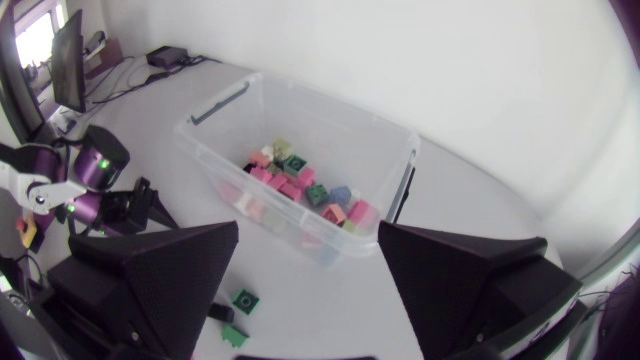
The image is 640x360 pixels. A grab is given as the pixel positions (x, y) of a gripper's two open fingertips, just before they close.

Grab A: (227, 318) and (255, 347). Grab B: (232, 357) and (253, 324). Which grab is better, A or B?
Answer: B

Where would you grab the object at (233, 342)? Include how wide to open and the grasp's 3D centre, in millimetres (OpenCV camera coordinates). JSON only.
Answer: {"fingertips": [[227, 348], [245, 325]], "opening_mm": 47, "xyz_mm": [-103, 235, 240]}

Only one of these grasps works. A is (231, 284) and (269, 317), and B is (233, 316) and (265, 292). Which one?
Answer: A

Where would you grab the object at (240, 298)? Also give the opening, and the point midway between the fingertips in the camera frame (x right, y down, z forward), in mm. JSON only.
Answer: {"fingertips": [[232, 291], [263, 313]], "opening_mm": 55, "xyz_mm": [-91, 194, 279]}

